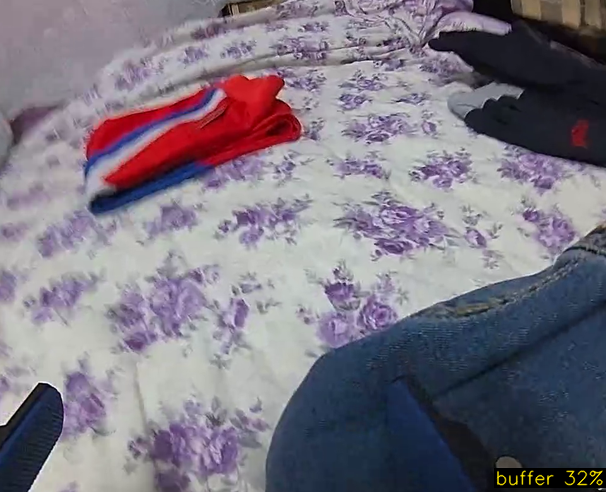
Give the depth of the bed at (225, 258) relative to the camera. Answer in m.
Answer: approximately 0.234 meters
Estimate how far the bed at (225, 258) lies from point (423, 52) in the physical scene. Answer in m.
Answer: approximately 0.570 meters
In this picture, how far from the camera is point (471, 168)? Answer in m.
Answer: approximately 0.288 meters
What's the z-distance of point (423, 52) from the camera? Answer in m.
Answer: approximately 0.598 meters
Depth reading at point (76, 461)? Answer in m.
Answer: approximately 0.132 meters
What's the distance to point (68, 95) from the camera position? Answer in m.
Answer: approximately 0.599 meters
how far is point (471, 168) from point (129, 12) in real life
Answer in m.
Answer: approximately 0.625 meters
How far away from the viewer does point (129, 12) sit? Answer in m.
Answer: approximately 0.561 meters
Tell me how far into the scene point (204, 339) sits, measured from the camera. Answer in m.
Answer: approximately 0.185 meters
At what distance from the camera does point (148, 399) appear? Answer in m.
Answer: approximately 0.159 meters
